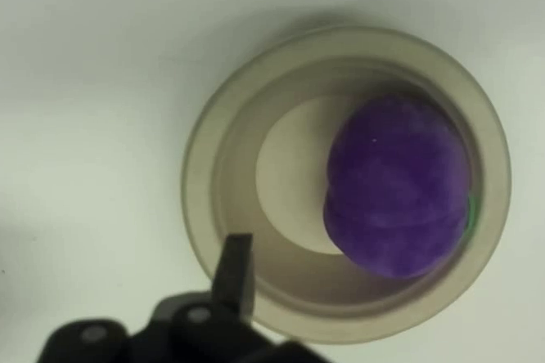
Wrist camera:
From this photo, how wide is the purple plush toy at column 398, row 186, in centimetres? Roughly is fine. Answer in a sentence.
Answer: To fit around the purple plush toy at column 398, row 186, the fingers should spread 6 centimetres.
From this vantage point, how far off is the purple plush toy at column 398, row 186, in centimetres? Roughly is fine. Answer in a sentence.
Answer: From the viewpoint of this photo, the purple plush toy at column 398, row 186 is 26 centimetres away.
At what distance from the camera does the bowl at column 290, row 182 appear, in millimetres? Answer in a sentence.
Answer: Measured from the camera, the bowl at column 290, row 182 is 318 millimetres away.
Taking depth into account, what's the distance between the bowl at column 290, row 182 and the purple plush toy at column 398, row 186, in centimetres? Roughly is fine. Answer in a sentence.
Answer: The estimated distance from the purple plush toy at column 398, row 186 to the bowl at column 290, row 182 is 8 centimetres.
